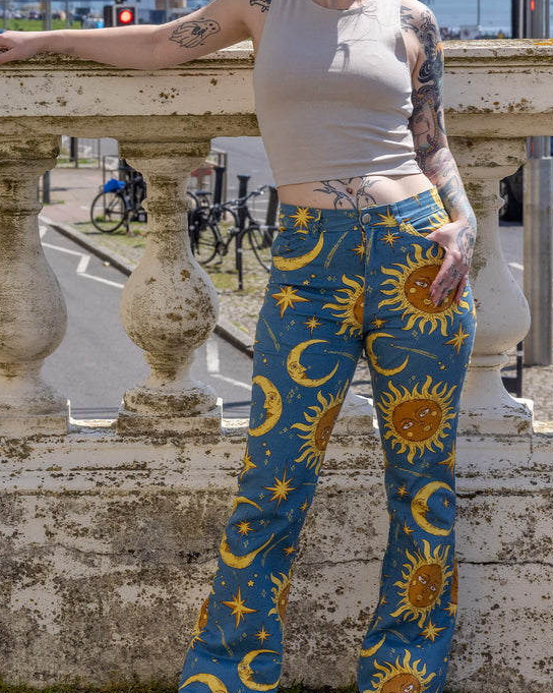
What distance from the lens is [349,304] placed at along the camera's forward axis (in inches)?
108

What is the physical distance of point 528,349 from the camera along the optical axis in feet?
38.4

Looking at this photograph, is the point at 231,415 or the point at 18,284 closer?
the point at 18,284

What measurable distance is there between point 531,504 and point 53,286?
1.21 metres

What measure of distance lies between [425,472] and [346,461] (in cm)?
35

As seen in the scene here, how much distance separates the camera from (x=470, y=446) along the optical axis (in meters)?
3.26

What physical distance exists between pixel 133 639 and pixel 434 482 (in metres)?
0.83

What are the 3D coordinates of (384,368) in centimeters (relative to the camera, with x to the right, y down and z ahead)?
(22, 4, 282)

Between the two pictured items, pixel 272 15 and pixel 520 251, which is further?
pixel 520 251

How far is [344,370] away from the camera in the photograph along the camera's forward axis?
2818mm

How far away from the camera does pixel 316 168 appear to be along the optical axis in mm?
2723

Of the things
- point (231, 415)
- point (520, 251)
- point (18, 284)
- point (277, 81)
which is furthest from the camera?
point (520, 251)

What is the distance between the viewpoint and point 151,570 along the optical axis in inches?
127

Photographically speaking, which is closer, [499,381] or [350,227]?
[350,227]

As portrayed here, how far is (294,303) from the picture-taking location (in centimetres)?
277

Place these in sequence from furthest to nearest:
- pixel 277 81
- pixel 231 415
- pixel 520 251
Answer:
pixel 520 251 → pixel 231 415 → pixel 277 81

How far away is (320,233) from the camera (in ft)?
8.97

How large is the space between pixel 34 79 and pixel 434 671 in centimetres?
154

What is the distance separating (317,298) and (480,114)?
0.67m

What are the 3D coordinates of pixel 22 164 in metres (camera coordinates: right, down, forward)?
(-0.57, -0.41, 3.16)

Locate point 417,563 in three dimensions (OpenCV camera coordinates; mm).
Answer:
(295, 453, 2974)

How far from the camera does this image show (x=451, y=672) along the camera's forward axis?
10.8ft

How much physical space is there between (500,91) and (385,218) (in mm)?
580
